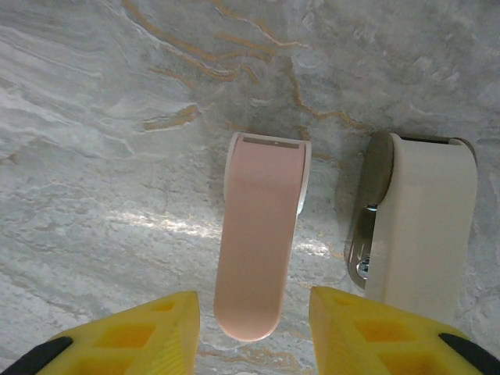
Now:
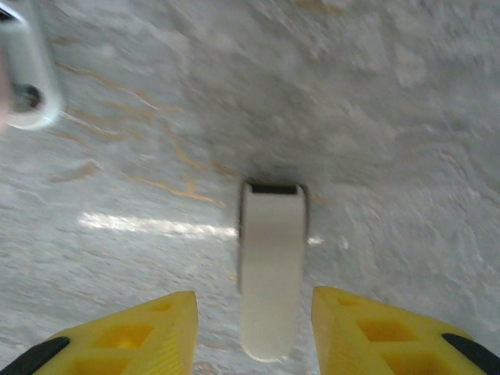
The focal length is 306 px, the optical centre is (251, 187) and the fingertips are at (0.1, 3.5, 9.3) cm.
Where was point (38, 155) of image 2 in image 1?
[134, 96]
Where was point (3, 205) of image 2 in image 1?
[86, 153]
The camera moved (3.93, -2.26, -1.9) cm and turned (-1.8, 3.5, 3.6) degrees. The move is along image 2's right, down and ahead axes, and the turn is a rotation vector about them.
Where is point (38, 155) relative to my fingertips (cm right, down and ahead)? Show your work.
In image 1: (134, 96)
Lens distortion: small
Corrected for the turn = (134, 96) rotated by (1.8, -3.5, -3.6) degrees = (105, 91)
Parallax in x = 105 - 38 = 67 px
Pixels from centre = 105 - 251 = -146 px
Depth = (focal length · move right - pixels from centre · move ahead) / parallax = (306 · 3.93 - (-146) · (-1.9)) / 67 = (1202.58 - 277.4) / 67 = 925.18 / 67 = 13.8 cm
Right of the camera = (x - centre x) · depth / focal length = (38 - 251) · 13.8 / 306 = -9.6 cm
Down from the camera = (y - centre y) · depth / focal length = (155 - 187) · 13.8 / 306 = -1.4 cm
Offset = (right, down, depth) - fingertips = (-9.6, -1.4, 13.8) - (0.1, 3.5, 9.3) = (-9.7, -4.9, 4.5) cm
Would closing now pinch that exact spot? no
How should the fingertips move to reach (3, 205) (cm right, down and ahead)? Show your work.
In image 1: (86, 153)
Lens distortion: small
Corrected for the turn = (86, 153) rotated by (1.8, -3.5, -3.6) degrees = (58, 153)
Parallax in x = 58 - 3 = 55 px
Pixels from centre = 58 - 251 = -193 px
Depth = (focal length · move right - pixels from centre · move ahead) / parallax = (306 · 3.93 - (-193) · (-1.9)) / 55 = (1202.58 - 366.7) / 55 = 835.88 / 55 = 15.2 cm
Right of the camera ≈ -12.5 cm
Down from the camera ≈ 0.9 cm
Offset = (right, down, depth) - fingertips = (-12.5, 0.9, 15.2) - (0.1, 3.5, 9.3) = (-12.6, -2.6, 5.9) cm
Would closing now pinch that exact spot? no
